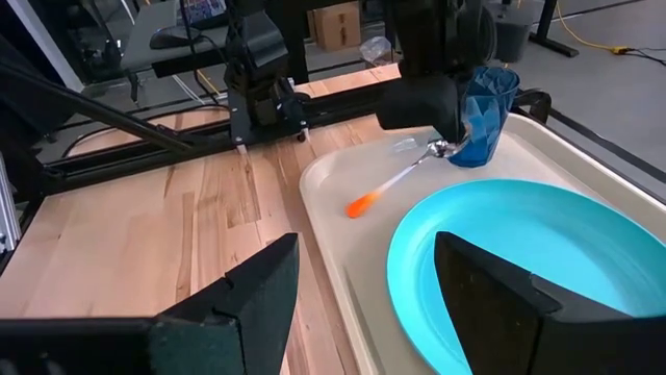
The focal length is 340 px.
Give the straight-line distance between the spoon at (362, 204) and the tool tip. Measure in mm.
Approximately 314 millimeters
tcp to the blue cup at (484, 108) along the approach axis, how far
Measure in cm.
Approximately 29.1 centimeters
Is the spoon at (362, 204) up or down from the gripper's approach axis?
Down
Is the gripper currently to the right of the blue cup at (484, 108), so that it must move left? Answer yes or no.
No
